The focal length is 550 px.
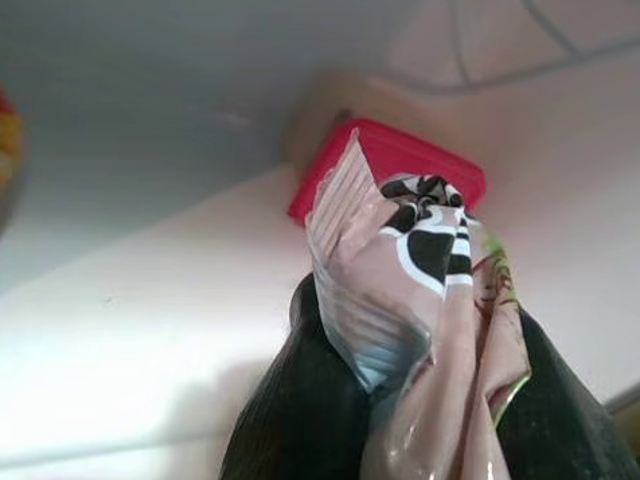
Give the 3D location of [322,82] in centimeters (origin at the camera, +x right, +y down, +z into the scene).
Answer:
(0.2, -7.5, 26.3)

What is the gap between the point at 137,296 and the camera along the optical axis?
7.45 inches

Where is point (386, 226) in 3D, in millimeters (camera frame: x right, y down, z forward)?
(9, -2, 73)

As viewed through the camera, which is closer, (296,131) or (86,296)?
(86,296)

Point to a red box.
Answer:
[390, 156]

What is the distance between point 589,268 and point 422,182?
6.87 inches

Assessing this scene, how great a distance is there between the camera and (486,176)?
0.897ft

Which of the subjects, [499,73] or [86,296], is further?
[499,73]

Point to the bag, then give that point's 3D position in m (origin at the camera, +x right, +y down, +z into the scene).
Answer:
[410,273], at (0.011, 0.004, 0.067)

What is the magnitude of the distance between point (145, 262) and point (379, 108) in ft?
0.466

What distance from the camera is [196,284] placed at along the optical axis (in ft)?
0.680

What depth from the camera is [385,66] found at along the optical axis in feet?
0.875

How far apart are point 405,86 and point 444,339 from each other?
23.6 centimetres

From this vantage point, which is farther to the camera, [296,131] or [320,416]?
[296,131]

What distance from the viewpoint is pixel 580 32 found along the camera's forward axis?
0.237m

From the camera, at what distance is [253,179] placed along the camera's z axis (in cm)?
25.9

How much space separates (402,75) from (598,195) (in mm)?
111

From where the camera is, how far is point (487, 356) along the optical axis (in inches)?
2.48

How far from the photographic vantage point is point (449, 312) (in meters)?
0.064
